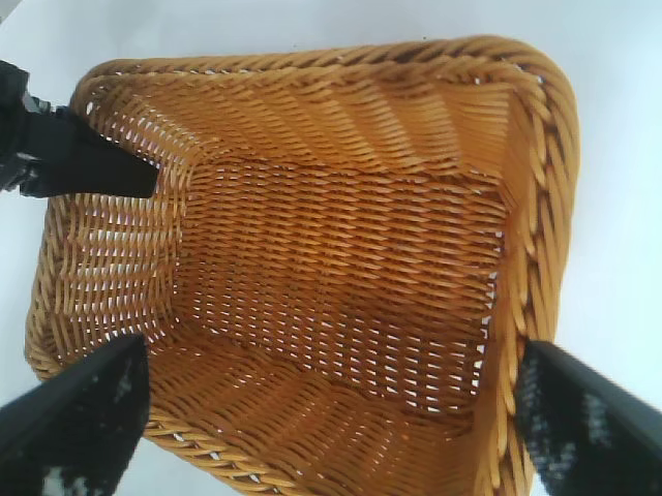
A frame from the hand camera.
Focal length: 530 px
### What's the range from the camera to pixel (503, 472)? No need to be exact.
0.16 m

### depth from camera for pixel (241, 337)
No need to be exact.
0.33 m

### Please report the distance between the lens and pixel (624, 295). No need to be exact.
0.23 m

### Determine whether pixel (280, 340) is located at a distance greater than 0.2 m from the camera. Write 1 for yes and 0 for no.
1

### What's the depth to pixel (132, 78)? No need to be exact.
0.28 m

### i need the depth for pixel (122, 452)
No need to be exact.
0.11 m

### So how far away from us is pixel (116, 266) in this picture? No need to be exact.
0.34 m

